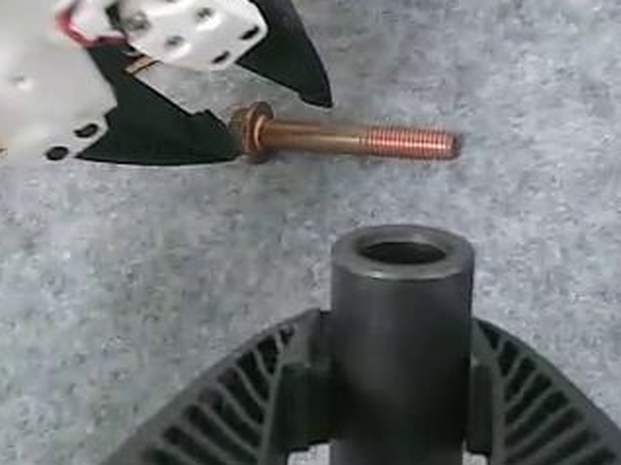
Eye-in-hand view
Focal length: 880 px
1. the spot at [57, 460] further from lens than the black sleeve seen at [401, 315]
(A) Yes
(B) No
(A)
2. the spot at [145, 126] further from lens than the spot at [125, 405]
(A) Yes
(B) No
(B)
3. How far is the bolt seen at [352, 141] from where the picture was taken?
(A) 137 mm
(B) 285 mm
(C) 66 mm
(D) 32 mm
(B)
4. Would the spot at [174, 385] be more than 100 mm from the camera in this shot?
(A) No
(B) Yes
(B)
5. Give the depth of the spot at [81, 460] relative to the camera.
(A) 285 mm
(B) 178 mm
(A)
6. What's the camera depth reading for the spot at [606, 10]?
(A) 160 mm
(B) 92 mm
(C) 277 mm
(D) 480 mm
(C)
